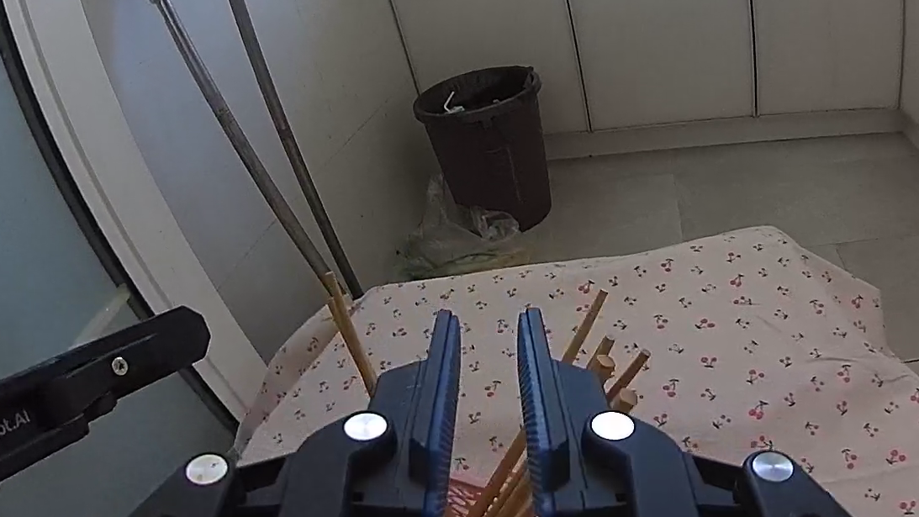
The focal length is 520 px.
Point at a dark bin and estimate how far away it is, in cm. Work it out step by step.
Location: (491, 144)
Opposite edges: (435, 155), (543, 145)
Span in the image = √((543 - 435)² + (155 - 145)²) = 108 px
Actual span ≈ 21.6 cm
Depth = focal length · actual span / span in the image = 520 · 21.6 / 108 = 104.0 cm
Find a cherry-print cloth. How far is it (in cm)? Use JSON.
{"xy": [767, 345], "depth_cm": 38.7}
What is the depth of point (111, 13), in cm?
44.7
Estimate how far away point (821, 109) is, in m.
1.041
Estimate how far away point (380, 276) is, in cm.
101.1
